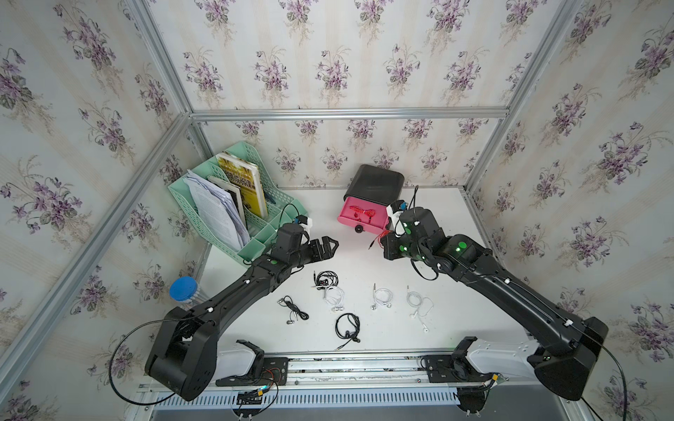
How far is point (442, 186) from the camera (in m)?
1.275
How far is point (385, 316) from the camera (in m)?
0.855
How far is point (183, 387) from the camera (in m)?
0.403
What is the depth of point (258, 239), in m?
0.948
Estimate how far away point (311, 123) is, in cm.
102.7
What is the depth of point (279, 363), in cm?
75.5
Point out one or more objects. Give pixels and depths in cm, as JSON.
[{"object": "blue lidded shiny can", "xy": [181, 287], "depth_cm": 71.3}, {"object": "black earphones", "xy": [287, 301], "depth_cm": 88.2}, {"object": "aluminium mounting rail", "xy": [332, 368], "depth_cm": 76.5}, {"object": "white paper stack", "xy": [215, 204], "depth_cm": 84.8}, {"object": "white earphones", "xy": [334, 296], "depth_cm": 89.7}, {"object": "green plastic file organizer", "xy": [281, 213], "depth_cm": 102.7}]
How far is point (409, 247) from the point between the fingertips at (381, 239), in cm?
15.8
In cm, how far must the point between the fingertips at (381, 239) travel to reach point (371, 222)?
20.1
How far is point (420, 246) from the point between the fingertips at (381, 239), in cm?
22.5
